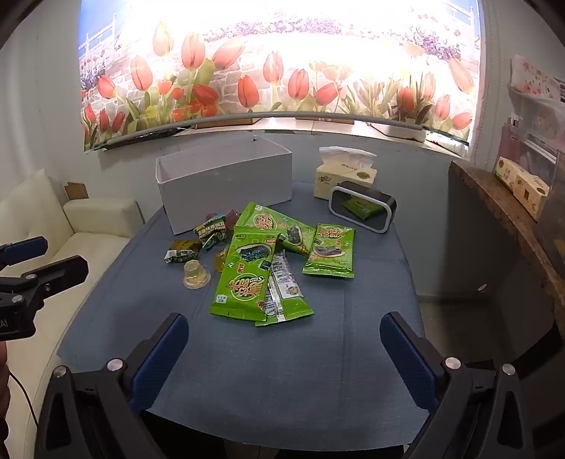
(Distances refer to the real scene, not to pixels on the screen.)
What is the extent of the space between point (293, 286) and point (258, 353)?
0.11m

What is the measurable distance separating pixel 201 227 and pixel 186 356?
0.25 metres

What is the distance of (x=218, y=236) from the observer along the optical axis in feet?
1.36

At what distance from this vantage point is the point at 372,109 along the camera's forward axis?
0.58 m

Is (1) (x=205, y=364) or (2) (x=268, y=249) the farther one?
(2) (x=268, y=249)

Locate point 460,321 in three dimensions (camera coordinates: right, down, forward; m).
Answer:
(0.932, 0.455, 0.865)

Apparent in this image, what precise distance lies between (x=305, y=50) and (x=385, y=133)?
1.183ft

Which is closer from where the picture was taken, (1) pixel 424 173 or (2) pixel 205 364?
(2) pixel 205 364

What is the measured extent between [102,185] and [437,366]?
1264 millimetres

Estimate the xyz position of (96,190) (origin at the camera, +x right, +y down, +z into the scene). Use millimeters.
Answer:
(-945, -221, 886)

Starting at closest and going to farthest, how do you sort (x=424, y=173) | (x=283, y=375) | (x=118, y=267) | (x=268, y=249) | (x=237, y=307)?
(x=283, y=375) → (x=237, y=307) → (x=268, y=249) → (x=118, y=267) → (x=424, y=173)

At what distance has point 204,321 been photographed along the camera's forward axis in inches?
11.40

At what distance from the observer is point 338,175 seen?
0.50 metres

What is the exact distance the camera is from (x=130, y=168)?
795mm

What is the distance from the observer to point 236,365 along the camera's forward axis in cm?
23.9

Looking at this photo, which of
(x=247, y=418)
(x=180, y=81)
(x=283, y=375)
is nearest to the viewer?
(x=247, y=418)

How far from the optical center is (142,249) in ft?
1.35

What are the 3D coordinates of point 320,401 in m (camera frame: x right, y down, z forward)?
(0.043, 0.189, 0.202)

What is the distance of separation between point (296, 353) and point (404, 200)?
2.118ft

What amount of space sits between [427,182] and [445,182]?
0.07m

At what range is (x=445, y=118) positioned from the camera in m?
0.55

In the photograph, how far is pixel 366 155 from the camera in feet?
1.56

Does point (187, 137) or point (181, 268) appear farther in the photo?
point (187, 137)
